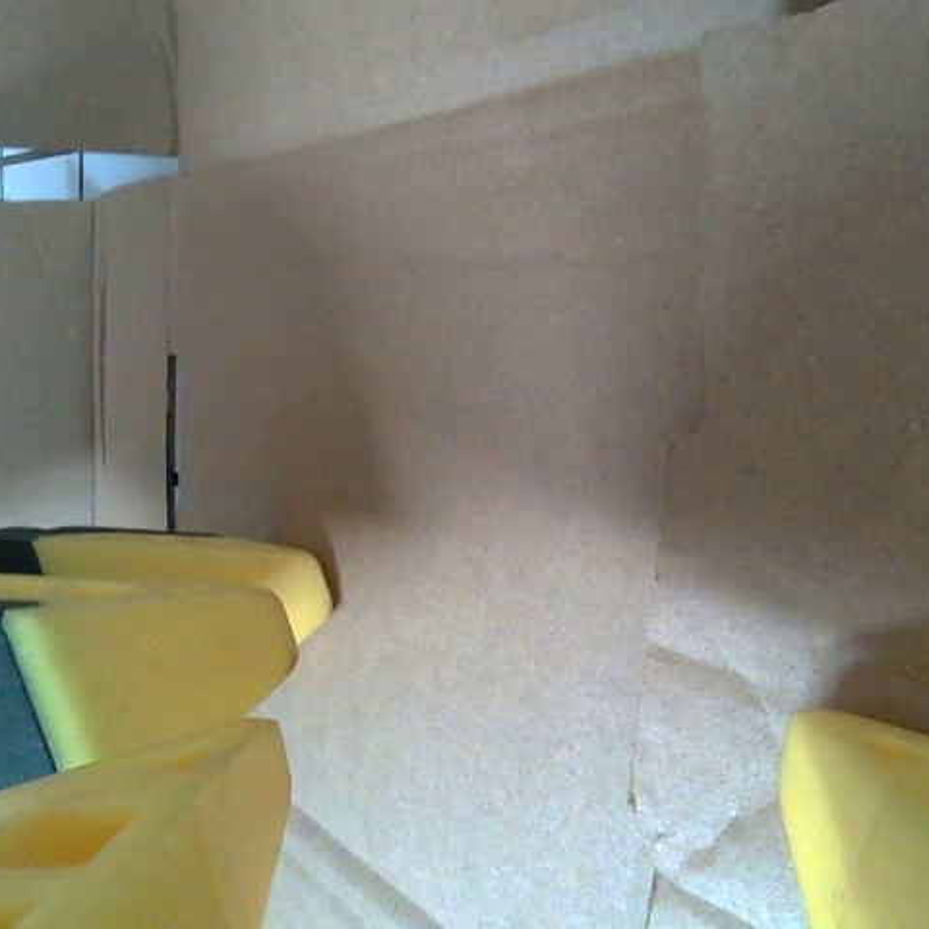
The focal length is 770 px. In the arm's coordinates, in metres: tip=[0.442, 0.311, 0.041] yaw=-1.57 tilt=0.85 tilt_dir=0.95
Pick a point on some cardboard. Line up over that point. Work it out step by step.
Cardboard: at (78, 68)
Going straight down, the gripper lands at: (658, 701)
Offset right in the image ~ -0.223 m
Offset up in the image ~ 0.173 m
Image right, in the arm's axes = (cos(yaw), sin(yaw)) = (cos(-1.57), sin(-1.57)) = (0.001, -1.000)
Image up, in the arm's axes = (-sin(yaw), cos(yaw)) = (1.000, 0.001)
Move = offset right * image right + offset up * image up = -0.223 * (0.001, -1.000) + 0.173 * (1.000, 0.001) = (0.173, 0.223) m
Target = tip + move = (0.442, 0.311) + (0.173, 0.223) = (0.615, 0.534) m
Length of the move = sqrt(0.173**2 + 0.223**2) = 0.282 m
Already lined up (within 0.02 m)? 0.282 >= 0.02, so no
